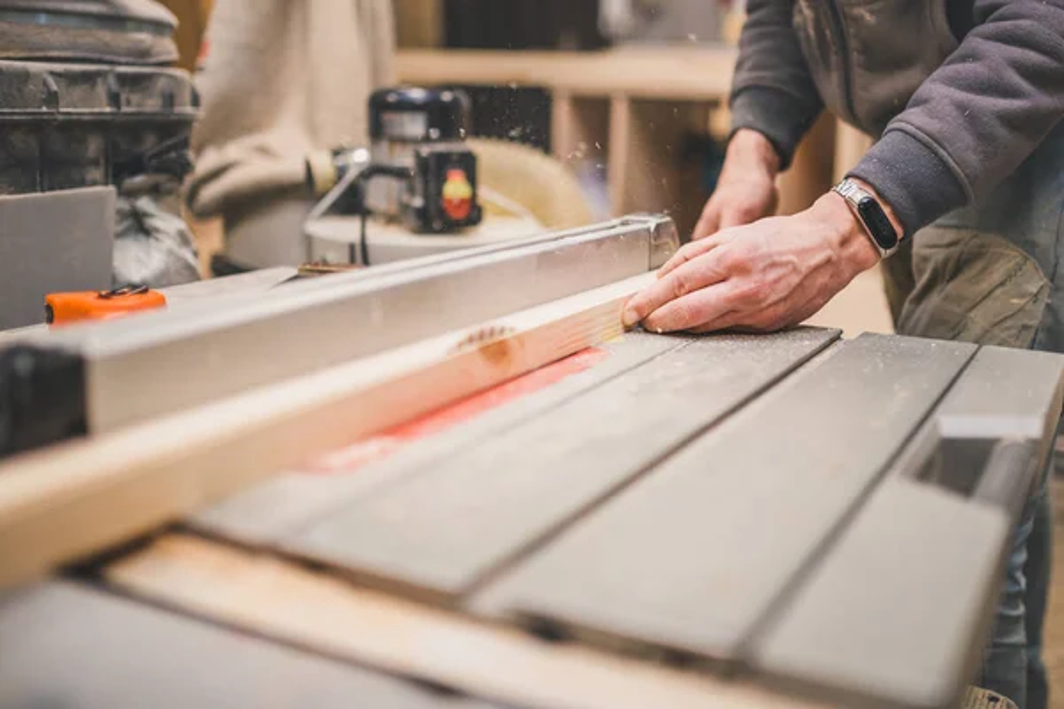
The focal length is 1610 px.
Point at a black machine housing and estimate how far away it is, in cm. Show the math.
Pixel: (424, 158)
Edge pixels: (408, 89), (440, 233)
Size in pixels = sqrt((440 - 408)**2 + (233 - 89)**2) = 148 px
Real size ~ 25.0 cm
Distance from the camera = focal length * real size / size in pixels = 1610 * 25.0 / 148 = 272.0 cm
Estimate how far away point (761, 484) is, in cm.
136.6
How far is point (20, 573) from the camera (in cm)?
122.2
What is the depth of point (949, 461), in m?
1.515
